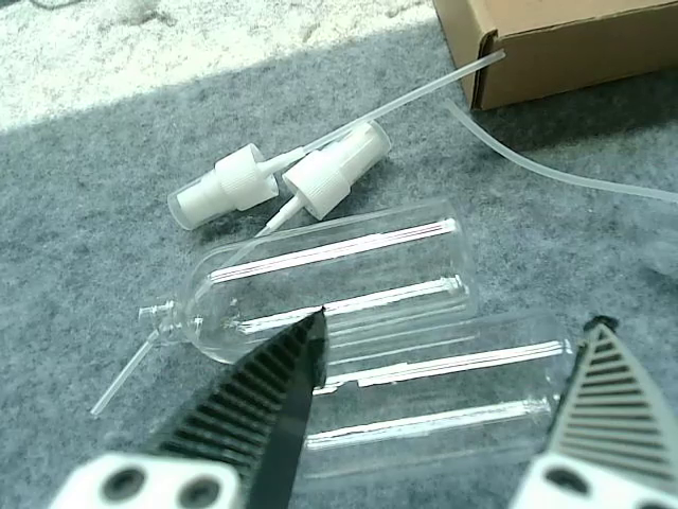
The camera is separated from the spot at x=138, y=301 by 19.5 cm.
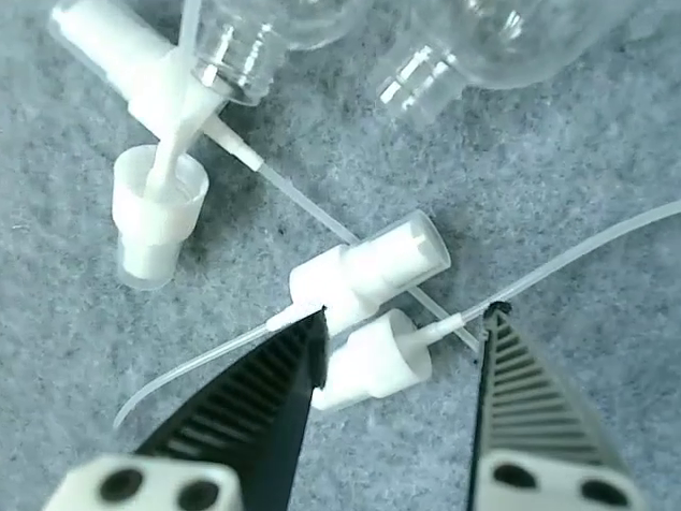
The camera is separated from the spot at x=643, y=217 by 13.2 cm.
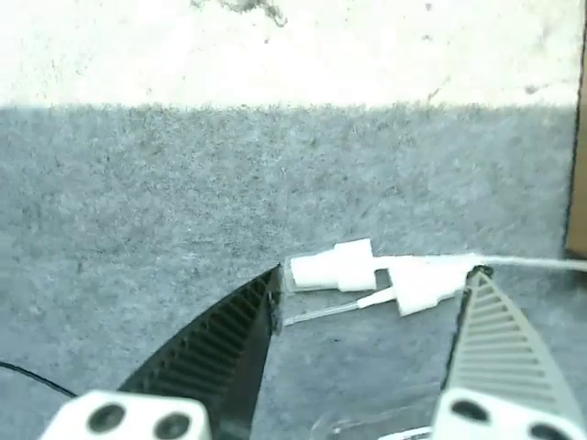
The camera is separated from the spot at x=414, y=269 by 19.6 cm.
